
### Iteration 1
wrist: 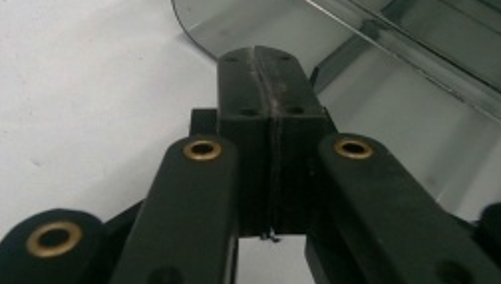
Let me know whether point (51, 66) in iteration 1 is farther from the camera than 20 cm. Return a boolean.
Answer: false
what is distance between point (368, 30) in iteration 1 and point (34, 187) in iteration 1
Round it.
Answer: Just about 10 cm.

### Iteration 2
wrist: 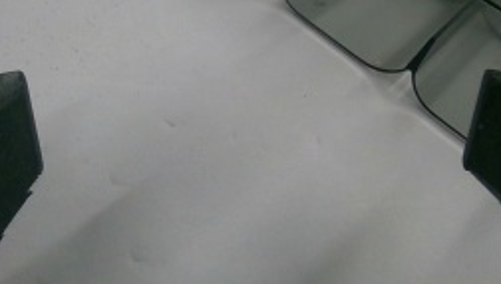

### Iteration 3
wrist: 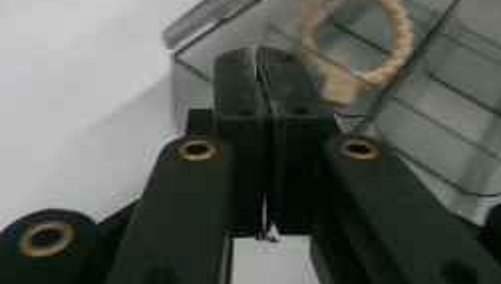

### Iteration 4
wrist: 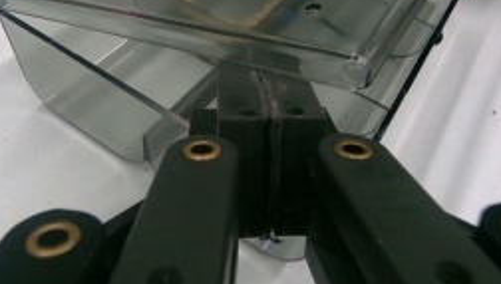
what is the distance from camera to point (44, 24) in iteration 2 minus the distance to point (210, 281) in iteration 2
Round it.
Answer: 3 cm farther.
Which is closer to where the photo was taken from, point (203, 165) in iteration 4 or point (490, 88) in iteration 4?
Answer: It looks like point (203, 165) in iteration 4 is nearer.
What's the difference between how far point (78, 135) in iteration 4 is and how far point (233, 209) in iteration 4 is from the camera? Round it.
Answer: About 10 cm further away.
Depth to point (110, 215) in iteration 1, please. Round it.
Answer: 12 cm or so.
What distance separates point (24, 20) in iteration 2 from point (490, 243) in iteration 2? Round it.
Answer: 16 cm or so.
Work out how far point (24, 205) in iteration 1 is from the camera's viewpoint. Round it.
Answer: Around 11 cm.
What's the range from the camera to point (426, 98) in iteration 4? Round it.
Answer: The camera is 20 cm from point (426, 98) in iteration 4.
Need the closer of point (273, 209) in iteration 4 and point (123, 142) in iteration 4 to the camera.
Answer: Point (273, 209) in iteration 4, I think.
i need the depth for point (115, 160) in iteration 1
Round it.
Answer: Point (115, 160) in iteration 1 sits about 13 cm away.
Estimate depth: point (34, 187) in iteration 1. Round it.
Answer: Close to 12 cm.
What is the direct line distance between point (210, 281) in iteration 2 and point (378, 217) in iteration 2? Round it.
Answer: Looks like 5 cm.
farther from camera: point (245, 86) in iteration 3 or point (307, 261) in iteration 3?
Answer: Point (307, 261) in iteration 3, I'd say.
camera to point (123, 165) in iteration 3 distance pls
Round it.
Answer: The depth is 17 cm.
